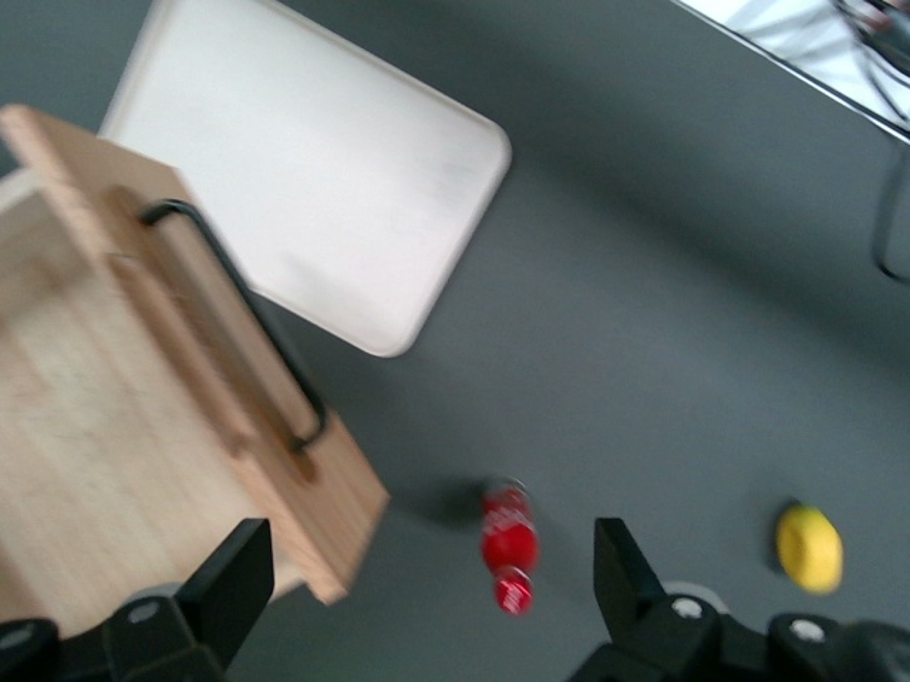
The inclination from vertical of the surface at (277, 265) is 90°.
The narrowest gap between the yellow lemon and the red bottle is 28.0 cm.
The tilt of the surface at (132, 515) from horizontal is 3°.
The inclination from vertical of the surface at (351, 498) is 2°.
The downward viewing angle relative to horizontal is 82°.
